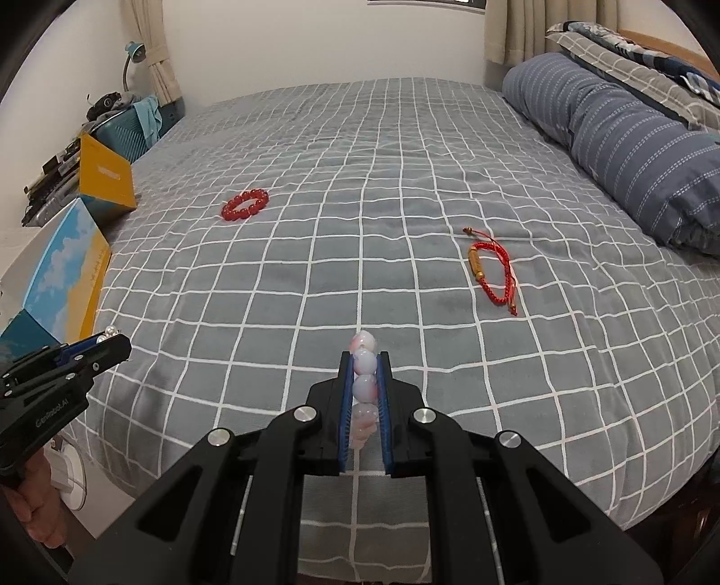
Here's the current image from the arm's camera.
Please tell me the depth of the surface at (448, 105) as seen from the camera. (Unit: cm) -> 72.5 cm
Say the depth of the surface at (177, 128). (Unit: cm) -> 86.1 cm
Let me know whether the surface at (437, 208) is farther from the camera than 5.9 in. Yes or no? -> Yes
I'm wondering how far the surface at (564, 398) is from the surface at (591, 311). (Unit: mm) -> 107 mm
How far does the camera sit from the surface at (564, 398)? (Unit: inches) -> 6.1 in
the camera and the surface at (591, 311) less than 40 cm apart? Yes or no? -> Yes
